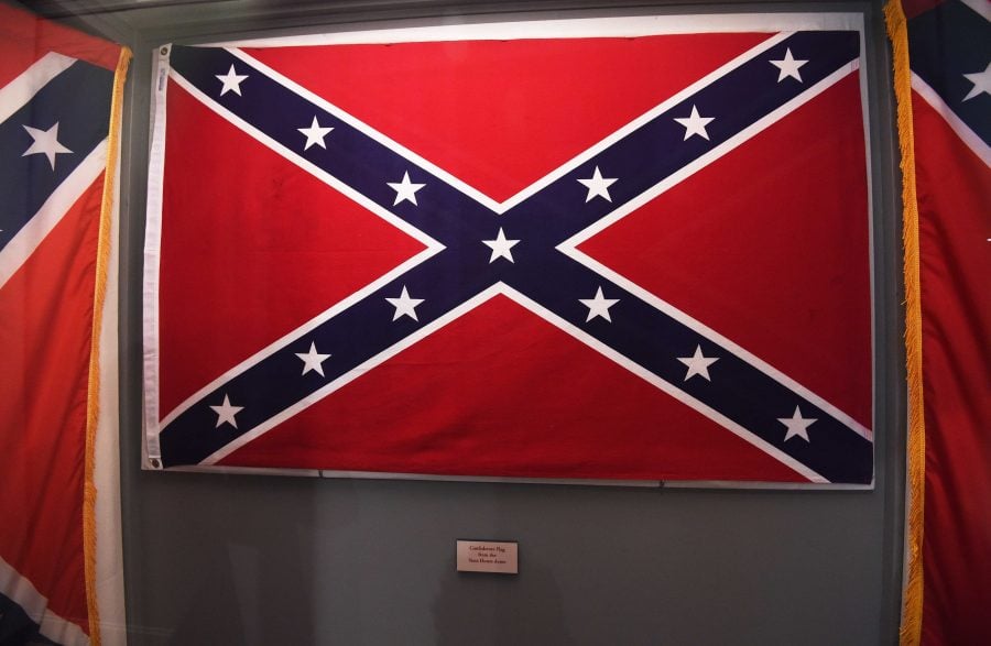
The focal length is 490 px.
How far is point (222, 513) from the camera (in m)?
1.083
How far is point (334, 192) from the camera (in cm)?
104.4
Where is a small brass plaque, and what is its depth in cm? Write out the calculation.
Pixel: (488, 557)
Edge pixels: (458, 555), (518, 559)
Size in the image = √((518 − 458)² + (559 − 555)²) = 60 px
True size ≈ 12.6 cm
Distance from the camera = focal length × true size / size in the image = 490 × 12.6 / 60 = 102.9 cm
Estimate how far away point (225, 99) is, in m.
1.076
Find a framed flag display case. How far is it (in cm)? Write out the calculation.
Pixel: (518, 250)
Edge pixels: (149, 255), (870, 244)
Size in the image = √((870 − 149)² + (255 − 244)²) = 721 px
True size ≈ 150.0 cm
Distance from the camera = focal length × true size / size in the image = 490 × 150.0 / 721 = 101.9 cm
